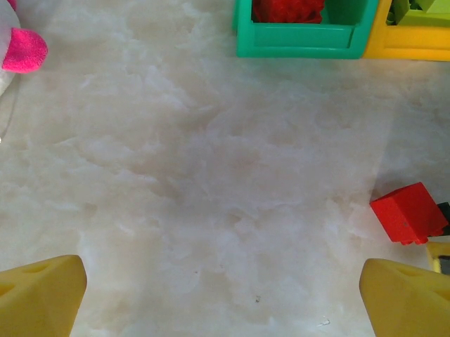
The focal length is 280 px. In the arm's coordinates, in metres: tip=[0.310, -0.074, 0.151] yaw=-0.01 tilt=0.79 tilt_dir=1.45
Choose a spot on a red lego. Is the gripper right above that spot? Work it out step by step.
Red lego: at (408, 212)
Where the gripper would land: (202, 268)
Gap right in the image ~ 0.161 m
Gap up in the image ~ 0.044 m
Image right, in the arm's axes = (cos(yaw), sin(yaw)) = (cos(-0.01), sin(-0.01)) = (1.000, -0.010)
Image up, in the arm's axes = (-sin(yaw), cos(yaw)) = (0.010, 1.000)
Move = gap right * image right + gap up * image up = 0.161 * (1.000, -0.010) + 0.044 * (0.010, 1.000) = (0.161, 0.042) m
Goal = tip + move = (0.310, -0.074) + (0.161, 0.042) = (0.471, -0.032) m
Distance to move = sqrt(0.161**2 + 0.042**2) = 0.166 m
Lined up (within 0.02 m)? 0.166 >= 0.02, so no
